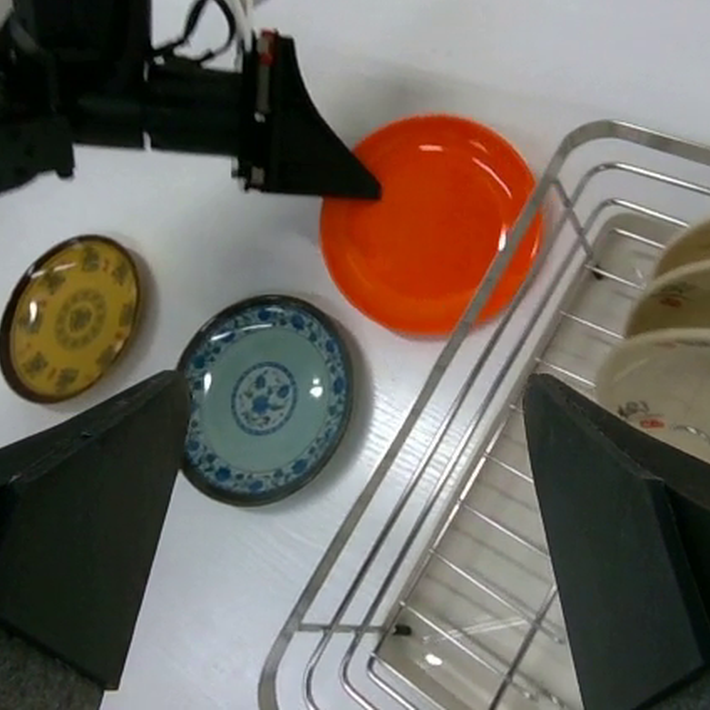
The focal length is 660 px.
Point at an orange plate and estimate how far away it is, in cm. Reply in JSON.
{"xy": [407, 257], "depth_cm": 46.2}
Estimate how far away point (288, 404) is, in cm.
46.5
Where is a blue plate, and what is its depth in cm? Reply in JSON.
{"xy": [267, 367], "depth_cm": 48.2}
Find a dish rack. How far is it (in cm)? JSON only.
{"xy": [429, 608], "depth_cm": 37.9}
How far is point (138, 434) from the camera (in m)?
0.120
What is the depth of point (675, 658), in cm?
7.5
